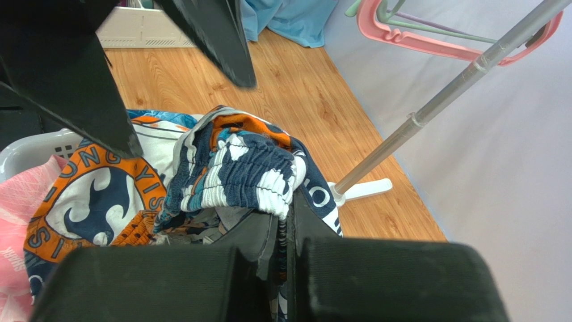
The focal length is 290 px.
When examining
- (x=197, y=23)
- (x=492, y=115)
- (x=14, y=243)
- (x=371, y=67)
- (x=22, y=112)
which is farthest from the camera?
(x=371, y=67)

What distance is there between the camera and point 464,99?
639 millimetres

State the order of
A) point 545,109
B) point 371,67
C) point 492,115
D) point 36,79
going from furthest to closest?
point 371,67, point 492,115, point 545,109, point 36,79

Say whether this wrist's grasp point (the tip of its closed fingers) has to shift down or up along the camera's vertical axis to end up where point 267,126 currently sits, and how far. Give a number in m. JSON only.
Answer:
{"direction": "up", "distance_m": 0.034}

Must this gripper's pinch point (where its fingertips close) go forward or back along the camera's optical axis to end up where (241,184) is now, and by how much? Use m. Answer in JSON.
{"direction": "back", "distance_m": 0.040}

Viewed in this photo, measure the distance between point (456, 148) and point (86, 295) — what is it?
0.772m

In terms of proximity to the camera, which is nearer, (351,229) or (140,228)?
(140,228)

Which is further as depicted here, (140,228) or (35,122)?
(35,122)

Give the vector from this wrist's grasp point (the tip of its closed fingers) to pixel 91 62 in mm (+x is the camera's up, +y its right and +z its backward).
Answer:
(73, -109, -15)

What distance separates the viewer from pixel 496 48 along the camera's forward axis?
32.6cm

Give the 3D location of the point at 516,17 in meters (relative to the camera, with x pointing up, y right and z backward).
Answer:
(0.273, 0.448, -0.546)

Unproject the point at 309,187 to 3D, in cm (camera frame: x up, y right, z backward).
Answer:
(-1.3, 1.3, -13.7)

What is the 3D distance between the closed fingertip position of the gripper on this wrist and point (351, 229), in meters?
0.489

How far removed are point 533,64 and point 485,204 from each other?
0.300 meters

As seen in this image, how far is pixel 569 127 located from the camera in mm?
517

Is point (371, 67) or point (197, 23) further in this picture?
point (371, 67)

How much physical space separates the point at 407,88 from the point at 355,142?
0.192 meters

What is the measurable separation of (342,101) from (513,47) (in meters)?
0.510

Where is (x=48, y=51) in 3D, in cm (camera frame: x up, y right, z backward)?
(5.6, -12.0, -14.7)

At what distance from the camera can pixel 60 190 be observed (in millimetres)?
274

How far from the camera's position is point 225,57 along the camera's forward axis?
0.105m

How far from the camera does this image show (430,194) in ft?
2.429

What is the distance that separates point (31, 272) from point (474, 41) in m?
0.566

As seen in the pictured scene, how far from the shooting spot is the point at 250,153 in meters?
0.117

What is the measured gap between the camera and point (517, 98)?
566 millimetres

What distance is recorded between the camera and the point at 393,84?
2.501 feet

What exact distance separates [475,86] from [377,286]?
0.736 m
